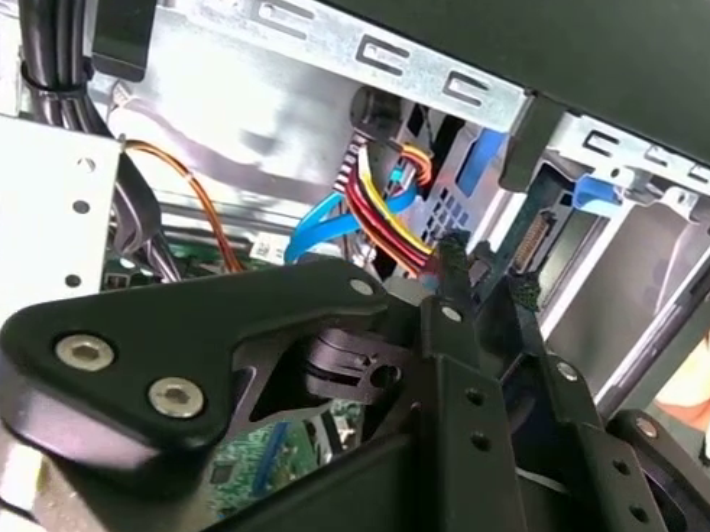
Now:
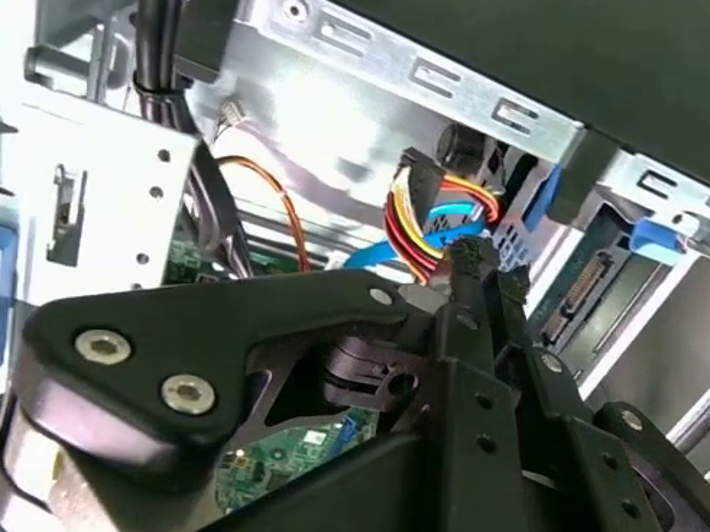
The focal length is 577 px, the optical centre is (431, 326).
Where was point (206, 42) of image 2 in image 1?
[126, 35]
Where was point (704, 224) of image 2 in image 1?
[638, 174]
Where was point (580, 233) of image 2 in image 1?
[523, 195]
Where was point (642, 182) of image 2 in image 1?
[587, 143]
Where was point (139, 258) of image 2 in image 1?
[69, 280]
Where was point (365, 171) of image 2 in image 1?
[273, 142]
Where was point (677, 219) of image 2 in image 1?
[615, 172]
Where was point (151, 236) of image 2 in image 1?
[79, 255]
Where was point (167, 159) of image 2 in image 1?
[90, 169]
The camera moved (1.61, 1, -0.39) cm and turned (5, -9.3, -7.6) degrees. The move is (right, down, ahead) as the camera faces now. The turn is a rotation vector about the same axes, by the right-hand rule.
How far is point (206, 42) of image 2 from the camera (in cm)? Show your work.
Match in image 1: (126, 35)
Lens distortion: small
With the camera's turn undone = (126, 35) rotated by (-5, 9.3, 7.6) degrees = (279, 83)
Disparity in x = 279 - 206 = 73 px
Pixels from centre = 279 - 431 = -152 px
Depth = (focal length · move right - pixels from centre · move ahead) / disparity = (577 · 1.61 - (-152) · (-0.39)) / 73 = (928.97 - 59.28) / 73 = 869.69 / 73 = 11.9 cm
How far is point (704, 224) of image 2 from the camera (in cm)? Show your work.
Match in image 1: (638, 174)
Lens distortion: small
With the camera's turn undone = (638, 174) rotated by (-5, 9.3, 7.6) degrees = (763, 254)
Disparity in x = 763 - 704 = 59 px
Pixels from centre = 763 - 431 = 332 px
Depth = (focal length · move right - pixels from centre · move ahead) / disparity = (577 · 1.61 - 332 · (-0.39)) / 59 = (928.97 - (-129.48)) / 59 = 1058.45 / 59 = 17.9 cm
